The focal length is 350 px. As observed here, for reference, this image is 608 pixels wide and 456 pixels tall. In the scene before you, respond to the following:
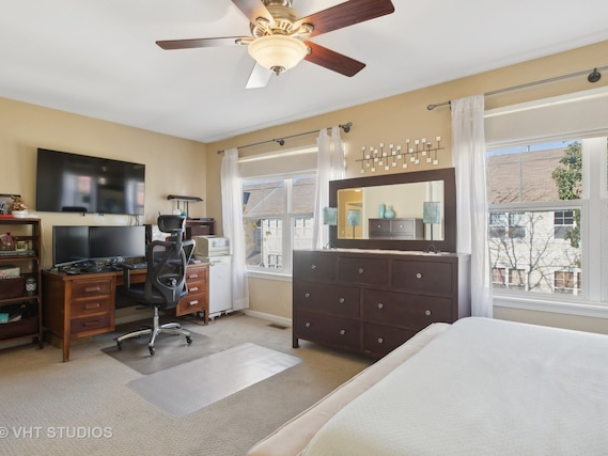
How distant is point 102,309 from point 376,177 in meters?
3.11

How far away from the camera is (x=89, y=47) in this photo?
8.52 ft

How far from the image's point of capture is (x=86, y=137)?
4149mm

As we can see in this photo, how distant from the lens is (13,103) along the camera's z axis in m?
3.62

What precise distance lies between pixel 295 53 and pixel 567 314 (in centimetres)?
271

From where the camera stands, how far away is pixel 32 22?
90.4 inches

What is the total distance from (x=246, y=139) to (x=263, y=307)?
2.36 metres

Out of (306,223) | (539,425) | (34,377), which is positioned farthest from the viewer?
(306,223)

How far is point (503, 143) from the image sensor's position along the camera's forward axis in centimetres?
292

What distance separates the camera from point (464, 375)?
4.14ft

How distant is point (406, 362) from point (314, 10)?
2070 mm

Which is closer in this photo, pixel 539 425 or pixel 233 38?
pixel 539 425

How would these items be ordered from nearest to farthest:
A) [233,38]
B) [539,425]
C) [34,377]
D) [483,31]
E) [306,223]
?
[539,425], [233,38], [483,31], [34,377], [306,223]

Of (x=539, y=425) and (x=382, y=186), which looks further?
(x=382, y=186)

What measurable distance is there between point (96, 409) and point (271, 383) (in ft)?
4.05

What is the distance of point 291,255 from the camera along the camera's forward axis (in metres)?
4.65

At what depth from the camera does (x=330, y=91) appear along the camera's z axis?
346 centimetres

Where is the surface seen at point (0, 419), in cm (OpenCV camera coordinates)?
(-197, 124, 226)

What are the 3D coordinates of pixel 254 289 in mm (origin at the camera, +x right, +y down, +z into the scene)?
(-691, 872, 4903)

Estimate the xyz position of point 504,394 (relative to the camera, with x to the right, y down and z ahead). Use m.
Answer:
(0.64, 0.53, 1.12)

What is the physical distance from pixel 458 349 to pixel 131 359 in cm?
301

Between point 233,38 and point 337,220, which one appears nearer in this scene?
point 233,38

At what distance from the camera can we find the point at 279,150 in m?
4.53
